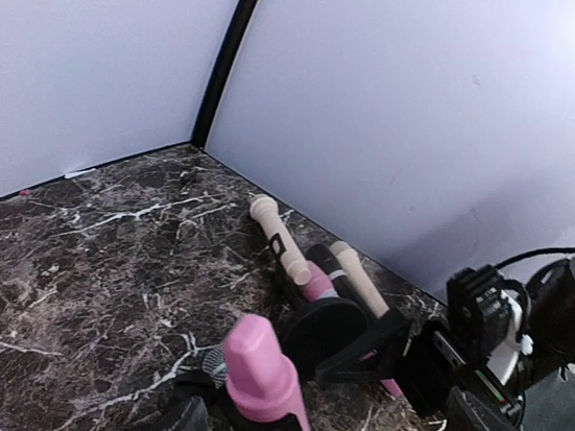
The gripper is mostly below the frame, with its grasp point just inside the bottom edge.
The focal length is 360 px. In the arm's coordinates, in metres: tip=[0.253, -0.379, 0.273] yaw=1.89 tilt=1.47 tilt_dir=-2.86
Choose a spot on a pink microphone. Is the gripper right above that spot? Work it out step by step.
Pink microphone: at (261, 382)
Where the gripper would land: below the picture
Error right in the picture ≈ -0.014 m
Error up in the picture ≈ 0.029 m
Picture right, in the arm's axes = (cos(yaw), sin(yaw)) = (cos(1.89), sin(1.89)) = (-0.314, 0.949)
Picture up, in the arm's axes = (-sin(yaw), cos(yaw)) = (-0.949, -0.314)
Move = error right * picture right + error up * picture up = -0.014 * (-0.314, 0.949) + 0.029 * (-0.949, -0.314) = (-0.023, -0.022) m
Target = tip + move = (0.253, -0.379) + (-0.023, -0.022) = (0.230, -0.401) m
Length of the move = sqrt((-0.023)^2 + (-0.022)^2) = 0.032 m
Lined up (within 0.02 m)? 0.032 >= 0.02, so no
